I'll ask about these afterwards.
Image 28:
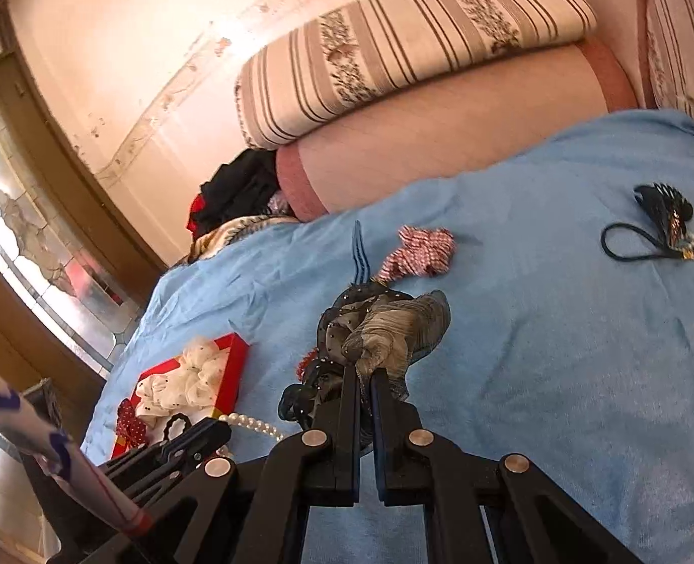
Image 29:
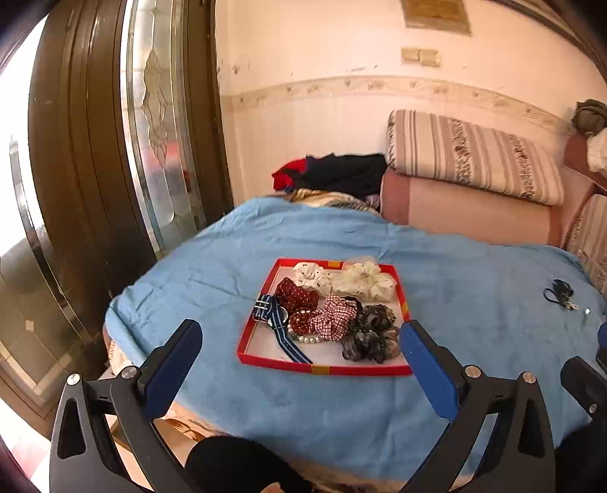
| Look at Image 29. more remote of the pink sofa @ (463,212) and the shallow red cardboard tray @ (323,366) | The pink sofa. |
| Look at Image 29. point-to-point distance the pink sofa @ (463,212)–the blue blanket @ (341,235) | 447 millimeters. |
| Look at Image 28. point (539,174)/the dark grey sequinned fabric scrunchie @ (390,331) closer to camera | The dark grey sequinned fabric scrunchie @ (390,331). |
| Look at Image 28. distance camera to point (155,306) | 760 millimeters. |
